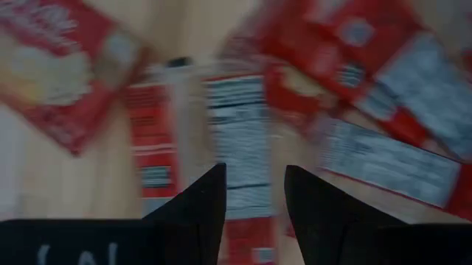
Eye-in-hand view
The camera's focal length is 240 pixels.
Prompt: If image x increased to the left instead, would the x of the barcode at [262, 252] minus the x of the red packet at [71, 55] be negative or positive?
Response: Negative

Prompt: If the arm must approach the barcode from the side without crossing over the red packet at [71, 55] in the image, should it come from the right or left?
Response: Right

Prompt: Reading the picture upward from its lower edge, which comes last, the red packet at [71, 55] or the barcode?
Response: The red packet

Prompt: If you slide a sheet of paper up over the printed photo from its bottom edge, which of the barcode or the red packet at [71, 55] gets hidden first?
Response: The barcode

